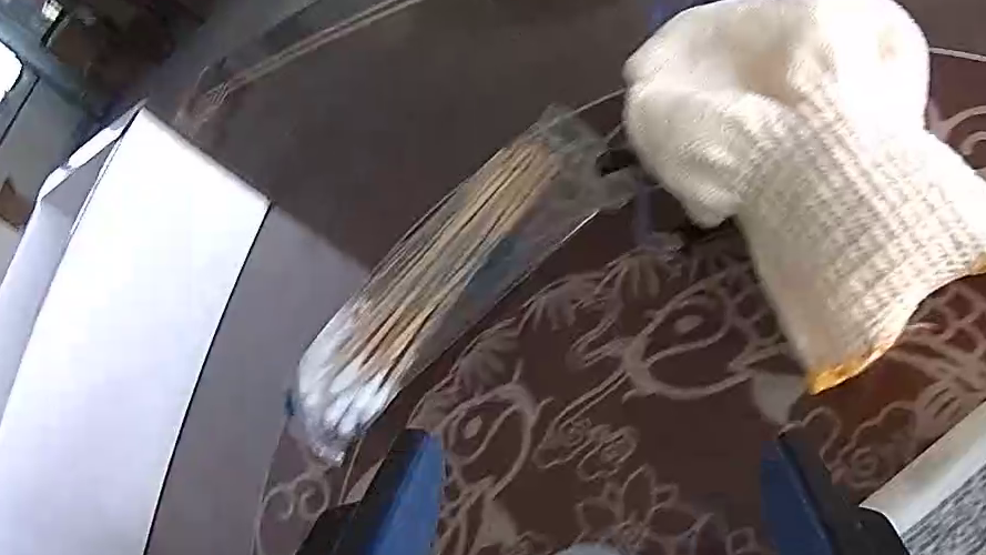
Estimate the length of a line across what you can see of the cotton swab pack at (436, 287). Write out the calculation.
Real size: about 15.2 cm
Endpoints: (295, 416), (605, 135)
Size in the image = sqrt((605 - 295)^2 + (416 - 135)^2) = 418 px
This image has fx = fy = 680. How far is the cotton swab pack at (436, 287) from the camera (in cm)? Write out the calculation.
Depth = focal length * real size / size in the image = 680 * 15.2 / 418 = 24.7 cm
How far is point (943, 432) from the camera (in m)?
0.138
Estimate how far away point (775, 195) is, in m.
0.152
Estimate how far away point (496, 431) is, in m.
0.206
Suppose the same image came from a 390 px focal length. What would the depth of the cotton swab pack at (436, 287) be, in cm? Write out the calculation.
Depth = focal length * real size / size in the image = 390 * 15.2 / 418 = 14.2 cm
